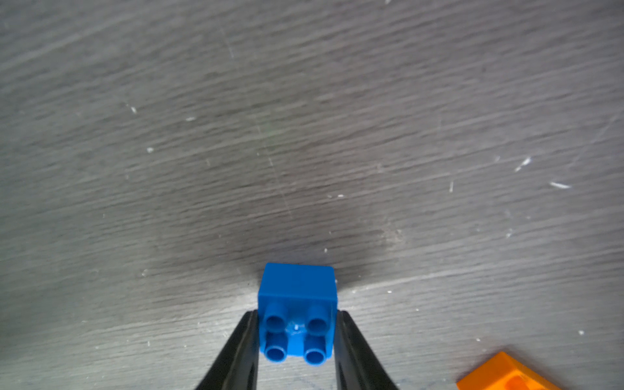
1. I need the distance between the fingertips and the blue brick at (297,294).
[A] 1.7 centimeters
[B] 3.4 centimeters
A
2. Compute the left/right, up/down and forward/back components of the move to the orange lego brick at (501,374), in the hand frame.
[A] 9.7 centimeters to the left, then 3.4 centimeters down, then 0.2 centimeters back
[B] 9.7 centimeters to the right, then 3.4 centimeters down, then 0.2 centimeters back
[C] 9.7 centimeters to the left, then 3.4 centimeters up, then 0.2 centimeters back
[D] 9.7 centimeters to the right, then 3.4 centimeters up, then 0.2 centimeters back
B
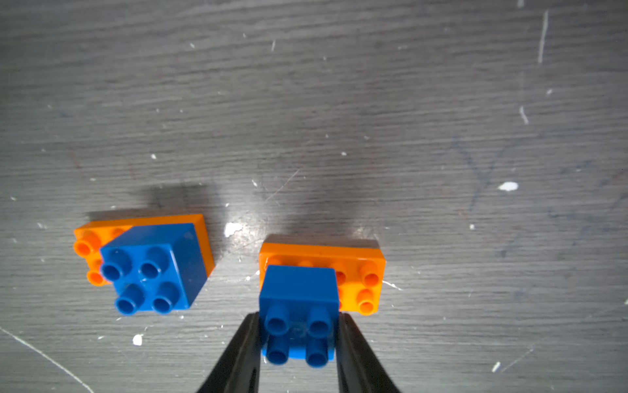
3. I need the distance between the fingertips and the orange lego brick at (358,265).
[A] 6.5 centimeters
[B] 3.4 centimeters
B
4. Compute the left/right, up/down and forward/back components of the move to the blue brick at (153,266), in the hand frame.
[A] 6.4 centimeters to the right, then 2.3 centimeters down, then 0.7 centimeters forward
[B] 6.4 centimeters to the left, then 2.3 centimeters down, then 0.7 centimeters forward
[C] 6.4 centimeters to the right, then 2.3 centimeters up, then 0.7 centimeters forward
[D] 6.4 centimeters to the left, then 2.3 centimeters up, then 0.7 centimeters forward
D
